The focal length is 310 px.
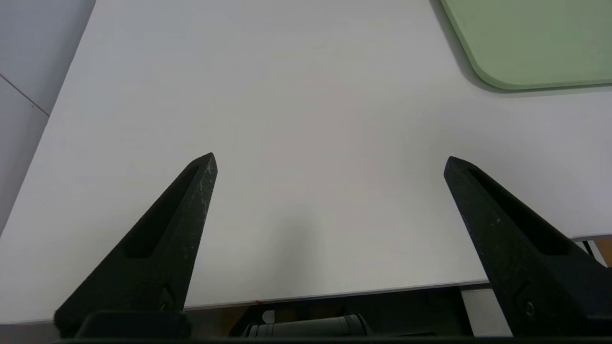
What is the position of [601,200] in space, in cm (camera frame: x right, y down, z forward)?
(23.9, 2.2, 24.7)

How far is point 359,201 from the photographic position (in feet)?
0.81

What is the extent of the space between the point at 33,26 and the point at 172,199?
0.35 metres

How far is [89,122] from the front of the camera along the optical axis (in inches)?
11.35

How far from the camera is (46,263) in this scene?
225 millimetres

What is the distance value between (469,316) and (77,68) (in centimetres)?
42.7

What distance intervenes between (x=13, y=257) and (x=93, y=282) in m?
0.24

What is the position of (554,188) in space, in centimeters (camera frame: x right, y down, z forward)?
(20.6, 1.2, 25.2)

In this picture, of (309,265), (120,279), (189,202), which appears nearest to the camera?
(120,279)

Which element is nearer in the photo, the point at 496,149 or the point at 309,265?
the point at 309,265

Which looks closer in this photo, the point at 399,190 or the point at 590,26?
the point at 399,190

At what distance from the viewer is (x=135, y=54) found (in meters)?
0.33

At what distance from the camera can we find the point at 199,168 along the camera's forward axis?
0.358 ft

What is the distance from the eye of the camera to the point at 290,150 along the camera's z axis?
0.893 feet

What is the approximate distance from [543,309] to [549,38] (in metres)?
0.39

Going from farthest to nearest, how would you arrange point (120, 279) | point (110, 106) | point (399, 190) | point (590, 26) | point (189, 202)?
1. point (590, 26)
2. point (110, 106)
3. point (399, 190)
4. point (189, 202)
5. point (120, 279)

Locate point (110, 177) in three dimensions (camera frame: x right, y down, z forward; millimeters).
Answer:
(-166, 3, 259)

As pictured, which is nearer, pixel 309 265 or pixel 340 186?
pixel 309 265

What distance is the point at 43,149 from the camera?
0.897ft

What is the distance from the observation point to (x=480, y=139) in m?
0.28

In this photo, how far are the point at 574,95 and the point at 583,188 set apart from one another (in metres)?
0.11

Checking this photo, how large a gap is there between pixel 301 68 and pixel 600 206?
0.29 metres

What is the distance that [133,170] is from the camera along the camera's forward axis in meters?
0.26
